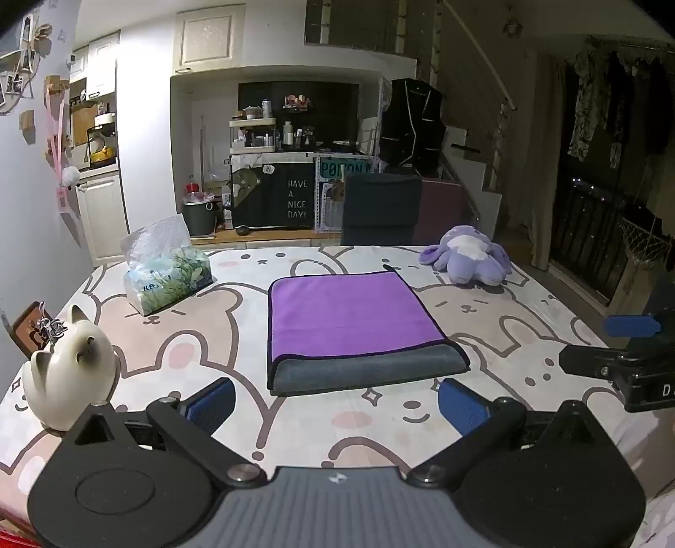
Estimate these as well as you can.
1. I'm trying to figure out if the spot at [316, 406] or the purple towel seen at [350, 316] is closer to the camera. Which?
The spot at [316, 406] is nearer the lens.
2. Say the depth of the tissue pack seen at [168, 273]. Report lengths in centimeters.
Looks like 53.5 centimetres.
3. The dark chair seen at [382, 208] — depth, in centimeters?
Depth: 141.6 centimetres.
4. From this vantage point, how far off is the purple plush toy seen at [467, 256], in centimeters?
Estimated at 68.0 centimetres.
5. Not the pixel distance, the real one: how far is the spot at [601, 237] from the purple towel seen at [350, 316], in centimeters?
Just about 285.3 centimetres.
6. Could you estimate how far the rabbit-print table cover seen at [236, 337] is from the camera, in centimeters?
Looks like 49.9 centimetres.
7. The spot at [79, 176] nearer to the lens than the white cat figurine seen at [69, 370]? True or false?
false
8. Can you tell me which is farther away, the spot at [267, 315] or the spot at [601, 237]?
Looks like the spot at [601, 237].
